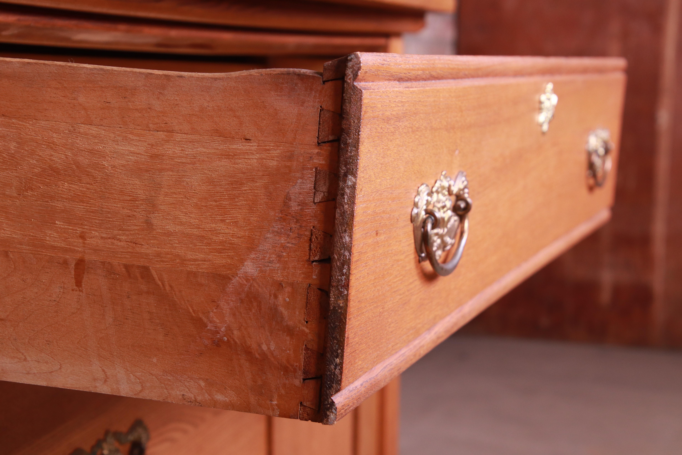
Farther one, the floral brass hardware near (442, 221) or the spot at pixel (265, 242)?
It would be the floral brass hardware near (442, 221).

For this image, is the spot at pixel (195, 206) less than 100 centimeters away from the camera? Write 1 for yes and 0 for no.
1

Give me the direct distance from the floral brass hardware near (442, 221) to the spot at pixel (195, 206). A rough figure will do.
Around 20 centimeters, point to point.

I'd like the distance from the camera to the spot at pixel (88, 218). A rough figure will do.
The depth is 65 centimeters.

